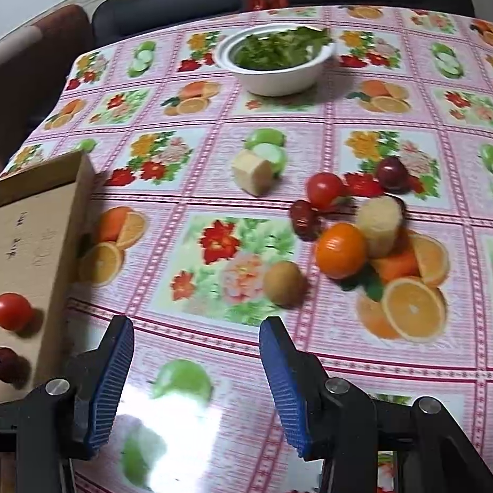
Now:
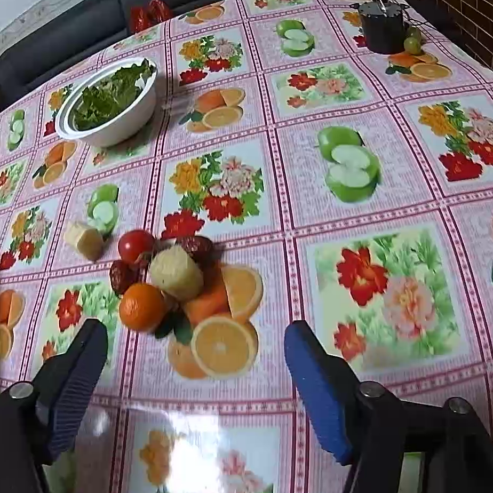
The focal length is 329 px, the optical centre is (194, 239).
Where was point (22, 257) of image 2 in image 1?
[146, 177]
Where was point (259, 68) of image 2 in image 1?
[416, 75]
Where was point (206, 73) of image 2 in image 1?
[366, 64]
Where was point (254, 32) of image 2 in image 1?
[411, 43]
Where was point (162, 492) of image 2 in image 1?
hidden
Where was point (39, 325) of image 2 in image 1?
[171, 251]
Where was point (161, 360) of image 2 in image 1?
[348, 313]
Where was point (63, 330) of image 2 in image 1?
[209, 262]
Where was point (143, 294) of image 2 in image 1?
[350, 236]
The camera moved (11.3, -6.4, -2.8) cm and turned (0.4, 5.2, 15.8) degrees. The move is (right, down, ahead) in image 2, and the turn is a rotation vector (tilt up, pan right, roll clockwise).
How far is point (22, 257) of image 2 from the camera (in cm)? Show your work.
In image 1: (146, 177)
Lens distortion: too large to triangulate
Estimated depth ~ 35.9 cm
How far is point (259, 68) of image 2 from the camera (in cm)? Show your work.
In image 1: (416, 75)
Lens distortion: too large to triangulate
Estimated depth ~ 37.4 cm
